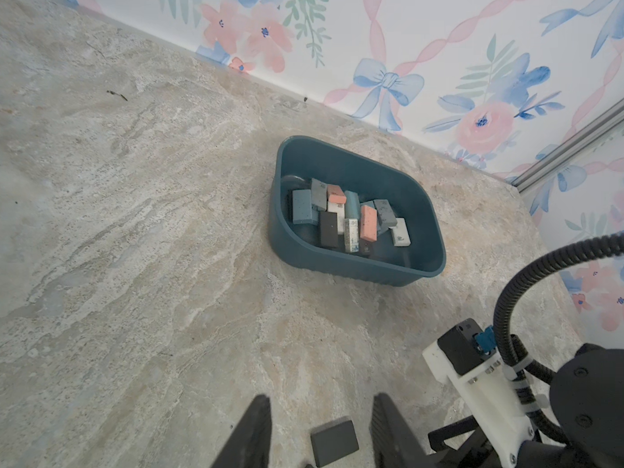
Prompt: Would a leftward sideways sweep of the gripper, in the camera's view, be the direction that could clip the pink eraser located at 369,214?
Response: No.

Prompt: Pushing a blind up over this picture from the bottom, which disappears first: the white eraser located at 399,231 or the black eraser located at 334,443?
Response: The black eraser.

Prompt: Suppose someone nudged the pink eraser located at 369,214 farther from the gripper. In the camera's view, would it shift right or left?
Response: Right.

